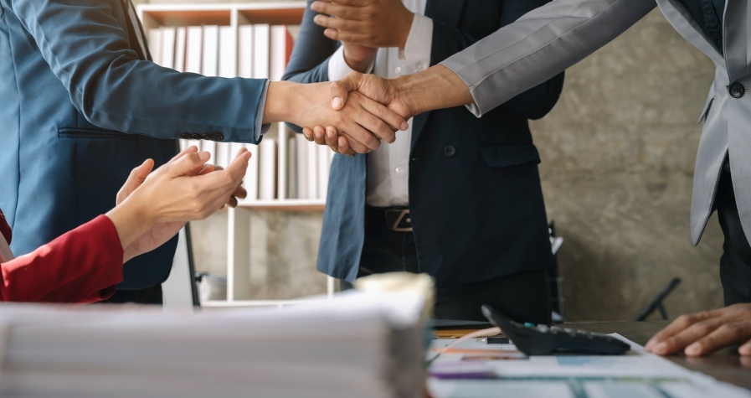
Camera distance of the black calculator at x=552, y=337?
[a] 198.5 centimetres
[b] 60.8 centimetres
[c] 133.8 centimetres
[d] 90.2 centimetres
d
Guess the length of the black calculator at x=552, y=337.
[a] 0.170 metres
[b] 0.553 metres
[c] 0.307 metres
a
